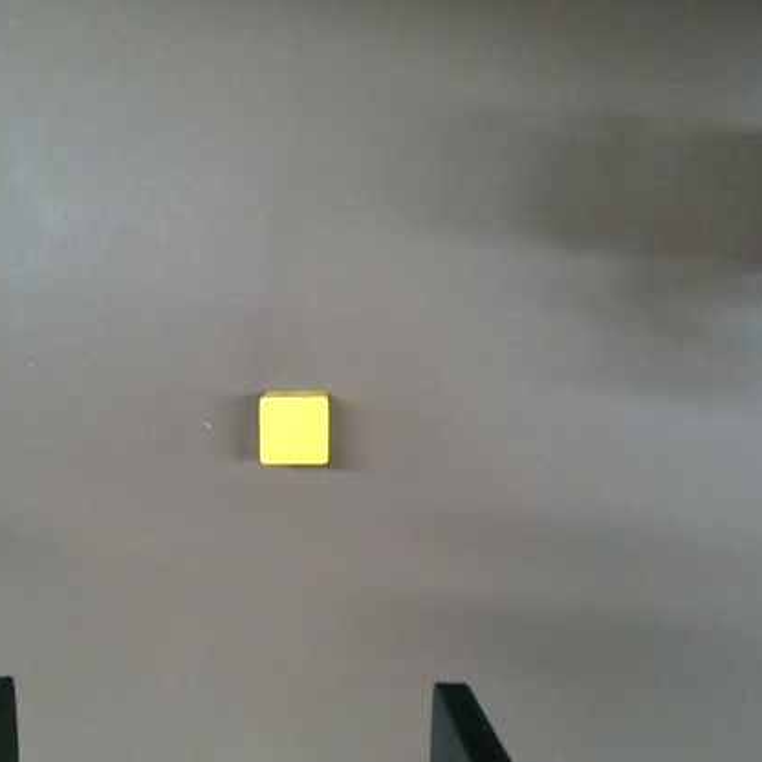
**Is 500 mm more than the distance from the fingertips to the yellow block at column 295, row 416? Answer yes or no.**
yes

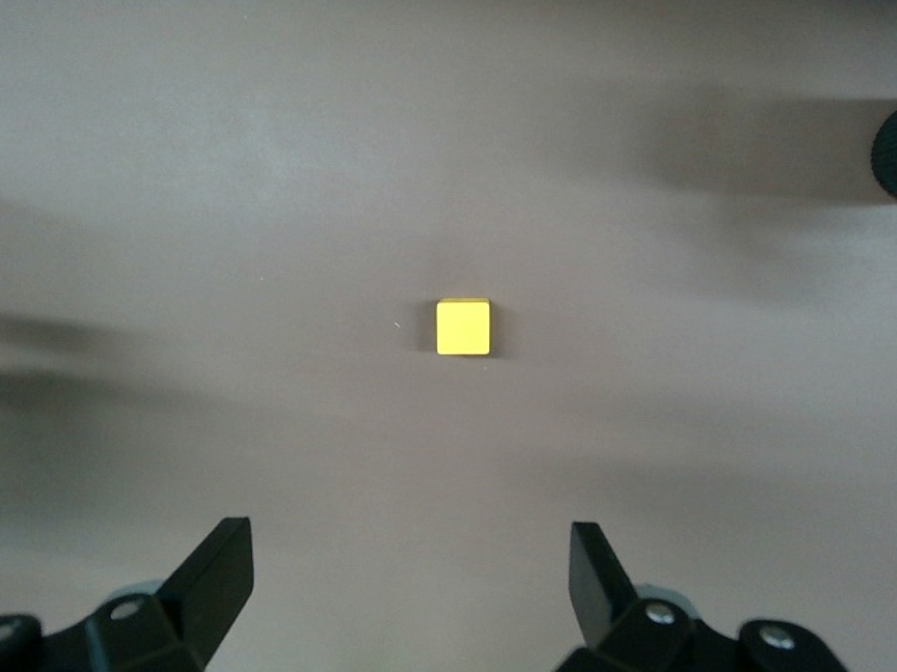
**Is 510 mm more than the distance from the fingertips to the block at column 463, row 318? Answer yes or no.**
yes

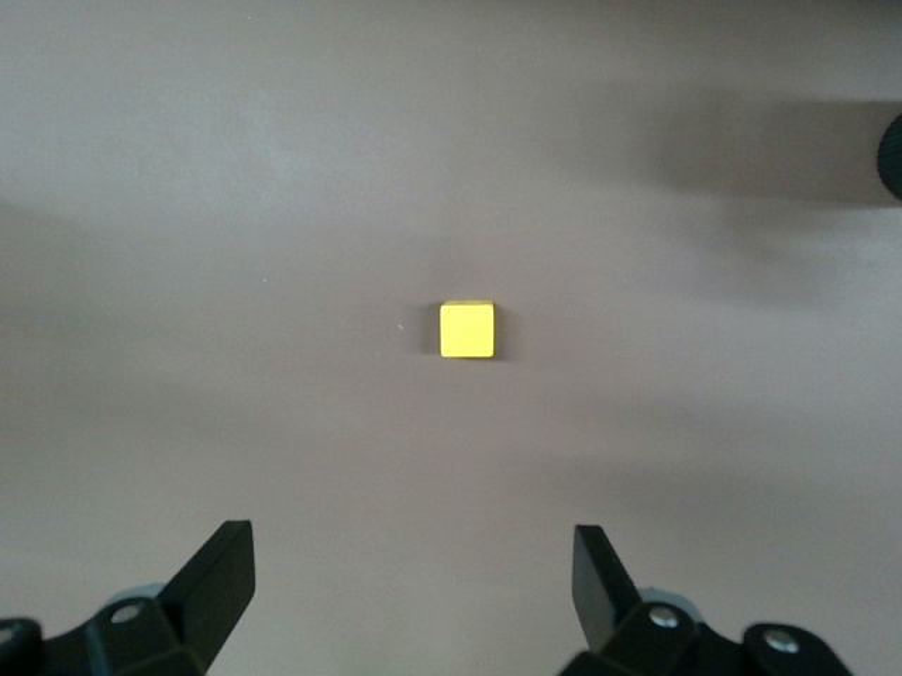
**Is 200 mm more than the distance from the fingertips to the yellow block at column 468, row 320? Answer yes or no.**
no

